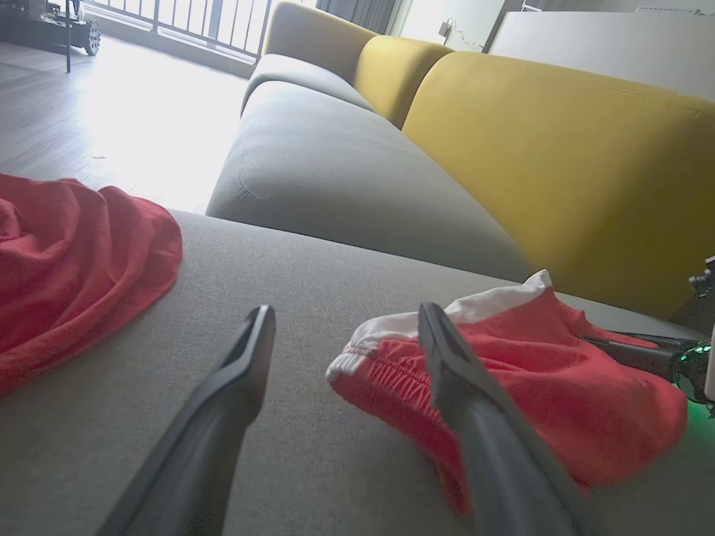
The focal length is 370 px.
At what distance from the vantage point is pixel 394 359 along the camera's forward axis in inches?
6.75

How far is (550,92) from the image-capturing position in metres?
0.835

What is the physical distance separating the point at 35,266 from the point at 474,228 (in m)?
0.638

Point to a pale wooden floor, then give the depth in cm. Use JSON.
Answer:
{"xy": [53, 96], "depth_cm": 148.4}

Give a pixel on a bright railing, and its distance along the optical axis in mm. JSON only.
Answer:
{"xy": [187, 23], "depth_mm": 3197}

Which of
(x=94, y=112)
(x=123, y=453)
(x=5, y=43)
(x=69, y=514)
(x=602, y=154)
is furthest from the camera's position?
(x=5, y=43)

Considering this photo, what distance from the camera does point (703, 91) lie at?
0.821m

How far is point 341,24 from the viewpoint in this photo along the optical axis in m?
2.451

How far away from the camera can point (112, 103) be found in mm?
1647

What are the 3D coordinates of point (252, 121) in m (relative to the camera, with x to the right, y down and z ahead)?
(-0.233, -0.326, 0.816)

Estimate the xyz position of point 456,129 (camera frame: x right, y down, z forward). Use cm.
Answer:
(30.3, -42.4, 114.0)

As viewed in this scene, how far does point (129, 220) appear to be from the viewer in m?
0.232

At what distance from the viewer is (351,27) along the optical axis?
2462 mm

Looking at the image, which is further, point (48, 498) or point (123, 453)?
point (123, 453)

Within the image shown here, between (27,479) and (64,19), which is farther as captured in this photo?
(64,19)

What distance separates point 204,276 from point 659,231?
727mm

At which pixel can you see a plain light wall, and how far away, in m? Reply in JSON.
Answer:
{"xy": [687, 52], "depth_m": 0.870}

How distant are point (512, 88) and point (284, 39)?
2.043 metres

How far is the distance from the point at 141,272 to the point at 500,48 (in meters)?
1.871

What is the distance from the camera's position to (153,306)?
0.216 m
